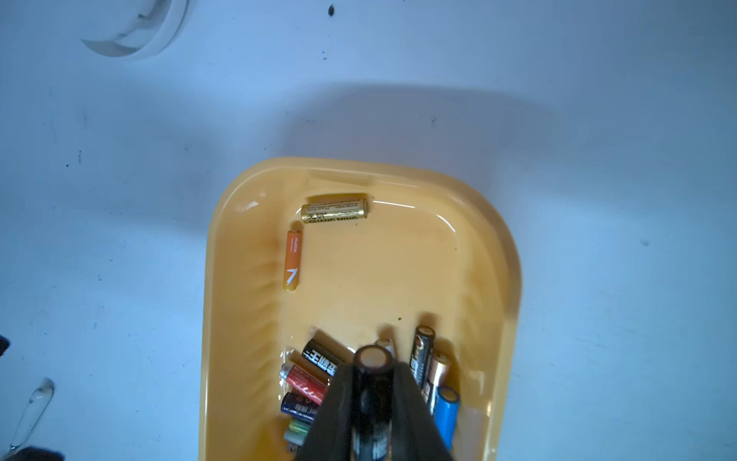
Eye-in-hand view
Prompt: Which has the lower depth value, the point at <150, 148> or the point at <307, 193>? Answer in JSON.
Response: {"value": "point at <307, 193>"}

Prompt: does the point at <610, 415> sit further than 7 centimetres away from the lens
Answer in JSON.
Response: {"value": true}

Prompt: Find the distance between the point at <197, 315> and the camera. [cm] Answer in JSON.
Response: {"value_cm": 22.9}

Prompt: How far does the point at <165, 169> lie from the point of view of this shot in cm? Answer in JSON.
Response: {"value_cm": 22.3}

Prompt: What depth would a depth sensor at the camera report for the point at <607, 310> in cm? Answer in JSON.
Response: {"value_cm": 16.2}

